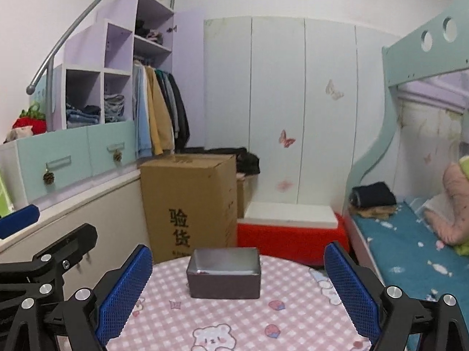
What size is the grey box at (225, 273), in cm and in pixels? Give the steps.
Physical size ≈ 14.1 cm
Edges: (186, 273), (261, 273)
Apparent size = 261 - 186 = 75 px
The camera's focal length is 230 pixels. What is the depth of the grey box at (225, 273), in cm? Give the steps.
Distance from the camera = focal length × physical size / apparent size = 230 × 14.1 / 75 = 43.2 cm
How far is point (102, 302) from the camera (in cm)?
6.5
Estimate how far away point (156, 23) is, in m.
1.410
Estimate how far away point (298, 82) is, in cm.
146.4
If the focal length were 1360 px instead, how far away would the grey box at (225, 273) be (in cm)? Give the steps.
Distance from the camera = focal length × physical size / apparent size = 1360 × 14.1 / 75 = 255.7 cm
